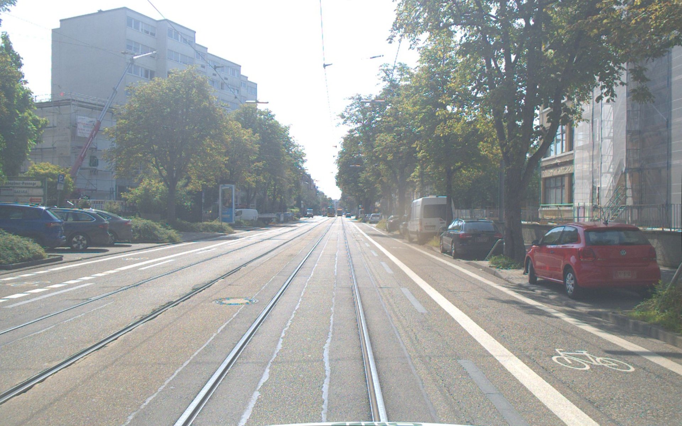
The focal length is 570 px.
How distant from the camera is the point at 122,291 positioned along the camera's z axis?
1083cm

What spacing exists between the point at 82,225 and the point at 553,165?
1578 inches

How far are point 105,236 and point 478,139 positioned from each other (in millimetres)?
16176

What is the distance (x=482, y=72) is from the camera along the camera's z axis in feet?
51.0

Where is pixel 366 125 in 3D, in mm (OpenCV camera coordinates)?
(1572, -6440, 46103)

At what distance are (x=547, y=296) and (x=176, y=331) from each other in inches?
304

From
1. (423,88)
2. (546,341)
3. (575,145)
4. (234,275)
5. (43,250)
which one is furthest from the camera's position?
(575,145)

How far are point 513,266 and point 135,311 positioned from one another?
11.1m

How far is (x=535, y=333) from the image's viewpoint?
7.42 meters

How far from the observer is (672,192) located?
3191cm

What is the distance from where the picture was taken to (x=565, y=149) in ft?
154

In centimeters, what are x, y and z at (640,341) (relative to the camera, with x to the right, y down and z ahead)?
(375, 160, 732)

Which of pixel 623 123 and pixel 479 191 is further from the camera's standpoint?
pixel 479 191

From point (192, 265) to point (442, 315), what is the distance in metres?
9.77

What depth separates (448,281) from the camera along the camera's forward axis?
1336 cm

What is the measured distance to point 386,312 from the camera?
8846 mm

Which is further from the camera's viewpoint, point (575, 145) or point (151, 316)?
point (575, 145)

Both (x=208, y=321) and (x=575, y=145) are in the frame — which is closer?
(x=208, y=321)

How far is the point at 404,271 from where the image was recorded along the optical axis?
1534cm

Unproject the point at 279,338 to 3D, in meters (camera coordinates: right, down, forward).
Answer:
(-0.83, 1.51, 7.07)

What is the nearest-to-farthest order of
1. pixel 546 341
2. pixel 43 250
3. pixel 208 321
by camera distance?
pixel 546 341 < pixel 208 321 < pixel 43 250

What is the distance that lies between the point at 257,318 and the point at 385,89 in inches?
1559

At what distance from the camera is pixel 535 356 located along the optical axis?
621 centimetres
